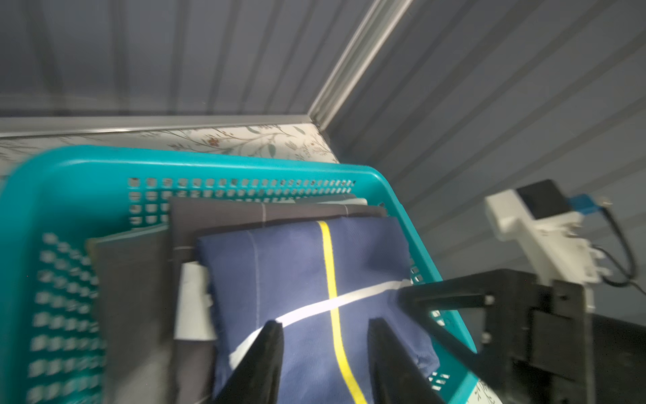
- Find the depth of the point at [230, 175].
- approximately 205 millimeters
- Find the depth of the point at [532, 299].
- approximately 129 millimeters
- What distance is the point at [331, 30] from the camera at?
- approximately 385 millimeters
- Relative to the camera, is the point at [385, 266] nearer than the point at [491, 29]?
- yes
